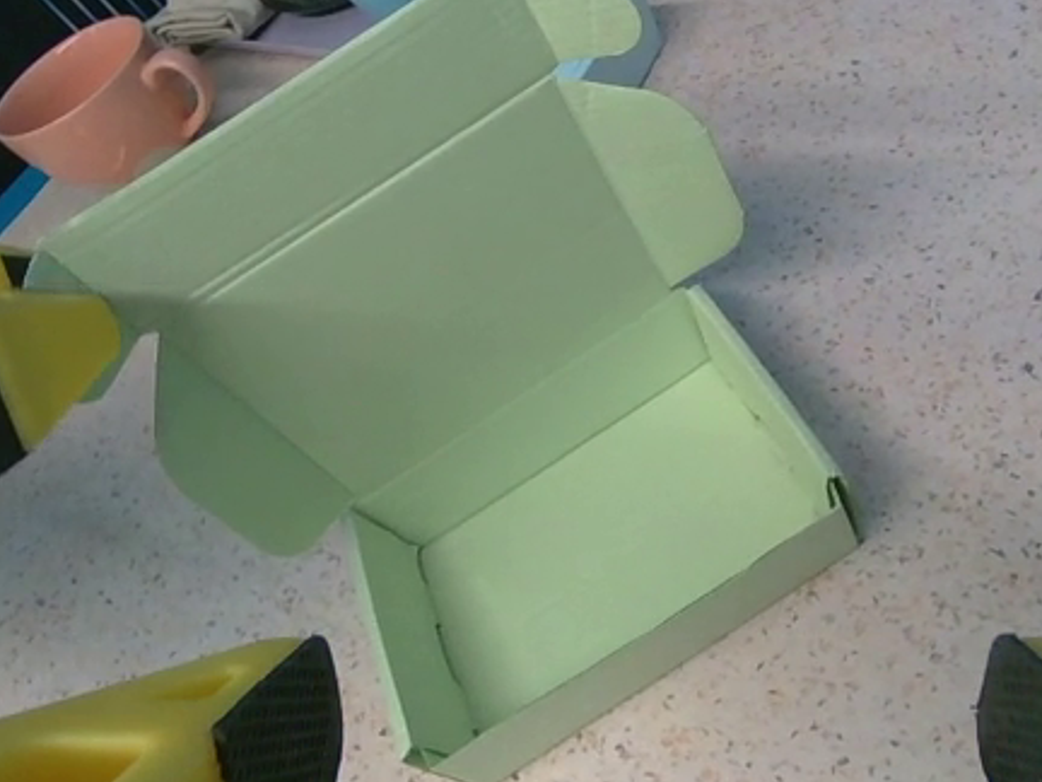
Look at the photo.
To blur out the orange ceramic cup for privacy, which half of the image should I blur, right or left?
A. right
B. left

B. left

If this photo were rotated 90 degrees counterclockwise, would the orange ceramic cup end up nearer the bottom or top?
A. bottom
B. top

A. bottom

